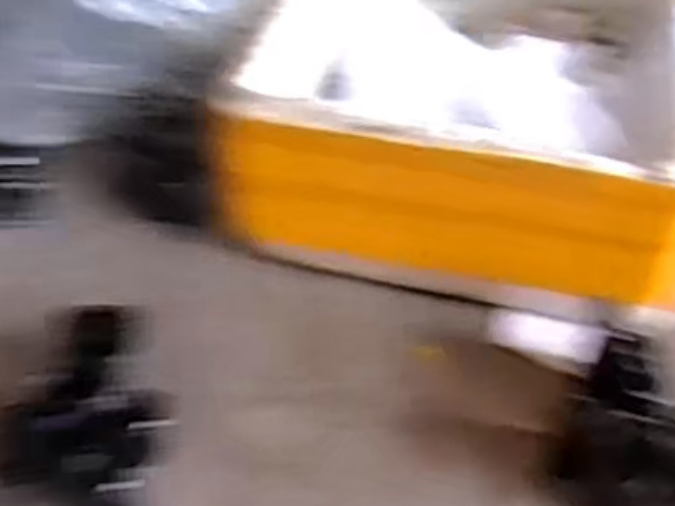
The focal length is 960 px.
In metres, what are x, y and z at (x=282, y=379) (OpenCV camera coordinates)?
(-0.026, 0.061, 0.464)

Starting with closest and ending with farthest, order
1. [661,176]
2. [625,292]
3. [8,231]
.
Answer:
[661,176]
[625,292]
[8,231]

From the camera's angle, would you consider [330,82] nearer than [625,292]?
No

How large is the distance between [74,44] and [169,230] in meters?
0.110

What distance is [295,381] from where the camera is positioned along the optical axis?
1.523ft

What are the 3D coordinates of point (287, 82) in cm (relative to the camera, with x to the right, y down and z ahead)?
(-2.8, -9.5, 53.5)

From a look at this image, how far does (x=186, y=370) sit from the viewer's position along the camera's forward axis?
46.2 centimetres

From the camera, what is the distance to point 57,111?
1.727 ft

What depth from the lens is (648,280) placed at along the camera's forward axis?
1.482 feet

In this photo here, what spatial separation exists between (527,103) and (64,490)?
1.005 ft

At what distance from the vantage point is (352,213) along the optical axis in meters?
0.484

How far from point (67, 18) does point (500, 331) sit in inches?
10.92

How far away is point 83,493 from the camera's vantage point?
401 millimetres

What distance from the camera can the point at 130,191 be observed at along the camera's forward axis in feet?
1.786

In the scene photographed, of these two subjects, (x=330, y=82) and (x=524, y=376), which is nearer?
(x=524, y=376)

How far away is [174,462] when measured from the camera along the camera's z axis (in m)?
0.421

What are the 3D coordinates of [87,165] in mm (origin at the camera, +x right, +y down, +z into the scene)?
(-140, -49, 547)

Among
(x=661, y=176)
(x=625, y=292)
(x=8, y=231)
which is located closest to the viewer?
(x=661, y=176)

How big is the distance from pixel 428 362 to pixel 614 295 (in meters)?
0.097

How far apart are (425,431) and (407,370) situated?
3.9 cm

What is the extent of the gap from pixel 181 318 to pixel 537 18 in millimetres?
313

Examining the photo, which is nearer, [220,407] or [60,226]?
[220,407]

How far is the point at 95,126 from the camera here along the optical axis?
54.0 centimetres
